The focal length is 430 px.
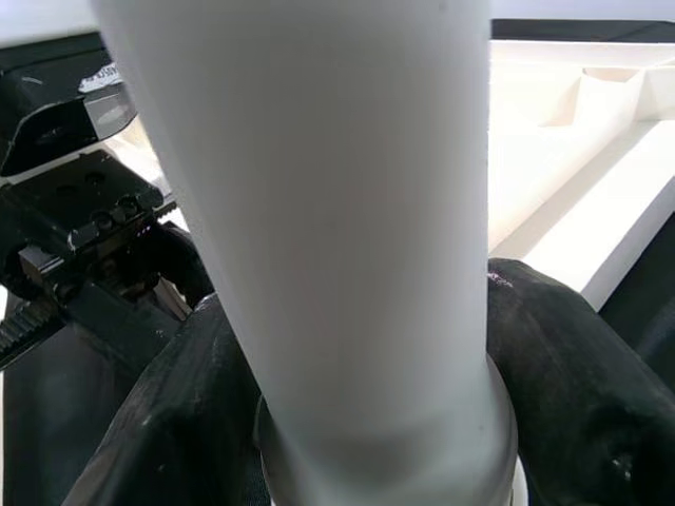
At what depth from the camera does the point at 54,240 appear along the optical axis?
11.7 centimetres

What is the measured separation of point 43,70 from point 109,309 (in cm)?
6.5

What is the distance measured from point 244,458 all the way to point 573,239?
7.85 inches

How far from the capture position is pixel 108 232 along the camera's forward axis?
4.76 inches

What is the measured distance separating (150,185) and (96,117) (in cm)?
2.7

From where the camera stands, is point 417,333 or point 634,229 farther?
point 634,229

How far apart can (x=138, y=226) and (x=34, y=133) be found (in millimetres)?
39

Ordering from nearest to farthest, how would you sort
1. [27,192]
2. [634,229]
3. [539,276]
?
[539,276]
[27,192]
[634,229]

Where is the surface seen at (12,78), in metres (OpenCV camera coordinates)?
(-0.064, -0.033, 0.082)

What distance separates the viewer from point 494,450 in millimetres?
62

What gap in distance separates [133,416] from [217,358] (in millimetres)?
13

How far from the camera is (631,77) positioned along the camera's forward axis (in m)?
0.26

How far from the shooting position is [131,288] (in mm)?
140

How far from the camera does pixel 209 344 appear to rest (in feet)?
0.20

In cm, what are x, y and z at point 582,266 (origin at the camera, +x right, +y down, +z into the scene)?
(11.1, 0.9, 19.3)

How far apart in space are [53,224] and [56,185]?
12 mm

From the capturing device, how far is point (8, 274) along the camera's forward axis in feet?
0.41

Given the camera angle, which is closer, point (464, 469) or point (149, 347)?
point (464, 469)

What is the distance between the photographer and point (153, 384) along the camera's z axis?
0.192ft

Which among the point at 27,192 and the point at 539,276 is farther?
the point at 27,192

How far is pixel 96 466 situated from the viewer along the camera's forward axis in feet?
0.18

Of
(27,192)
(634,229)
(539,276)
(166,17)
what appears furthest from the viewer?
(634,229)

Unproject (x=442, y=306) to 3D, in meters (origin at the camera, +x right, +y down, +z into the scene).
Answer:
(0.013, 0.007, 0.053)
